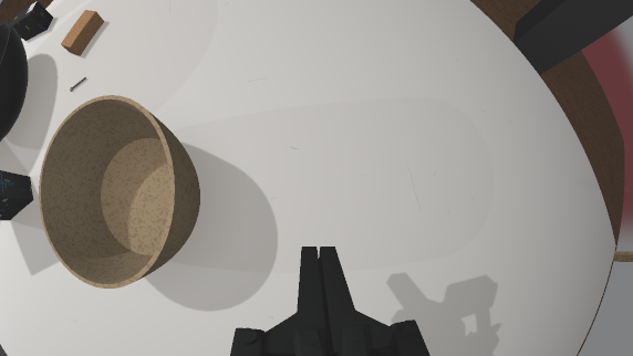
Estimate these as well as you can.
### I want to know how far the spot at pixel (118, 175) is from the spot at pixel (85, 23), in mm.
~201 mm

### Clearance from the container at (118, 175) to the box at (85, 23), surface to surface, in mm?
~152 mm

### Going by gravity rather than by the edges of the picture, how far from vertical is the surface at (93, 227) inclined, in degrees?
~11 degrees

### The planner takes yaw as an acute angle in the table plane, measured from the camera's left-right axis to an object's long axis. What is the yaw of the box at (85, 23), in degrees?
~68 degrees

